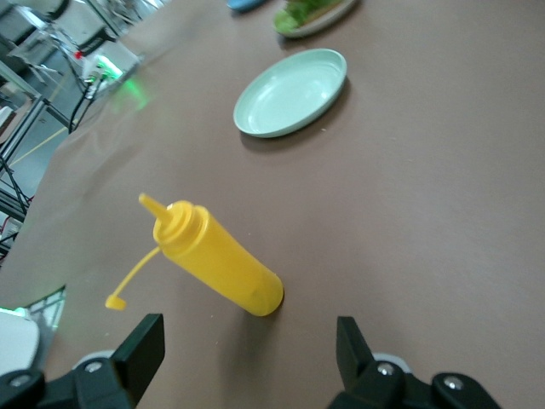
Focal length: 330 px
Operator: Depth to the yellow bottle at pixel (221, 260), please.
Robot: 0.269 metres
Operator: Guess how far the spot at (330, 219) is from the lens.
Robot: 0.368 metres
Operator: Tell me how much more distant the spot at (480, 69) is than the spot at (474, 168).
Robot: 0.071 metres
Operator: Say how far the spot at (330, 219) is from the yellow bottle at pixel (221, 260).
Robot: 0.148 metres
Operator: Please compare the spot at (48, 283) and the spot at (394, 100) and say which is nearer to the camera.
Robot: the spot at (394, 100)
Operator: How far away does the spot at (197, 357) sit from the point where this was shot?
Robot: 0.345 metres
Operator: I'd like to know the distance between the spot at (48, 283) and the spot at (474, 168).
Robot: 0.676 metres
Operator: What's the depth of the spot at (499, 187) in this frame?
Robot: 0.297 metres
